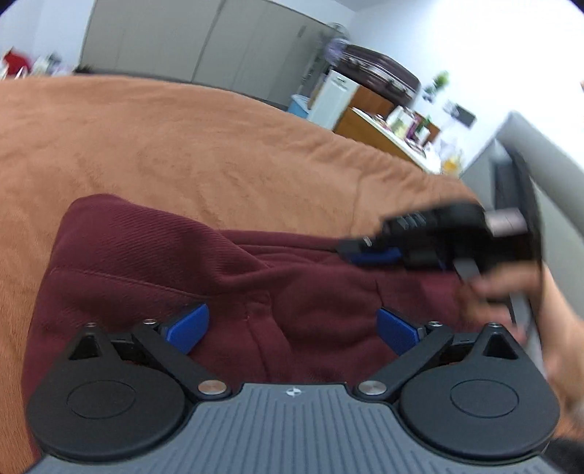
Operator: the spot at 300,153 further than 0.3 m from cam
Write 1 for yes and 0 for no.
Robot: 1
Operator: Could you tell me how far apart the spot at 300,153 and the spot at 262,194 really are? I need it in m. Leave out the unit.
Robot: 0.165
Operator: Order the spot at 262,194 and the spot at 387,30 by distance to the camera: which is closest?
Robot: spot at 262,194
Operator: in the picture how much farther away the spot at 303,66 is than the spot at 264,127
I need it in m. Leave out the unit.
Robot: 1.963
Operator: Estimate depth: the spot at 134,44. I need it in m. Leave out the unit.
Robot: 1.728
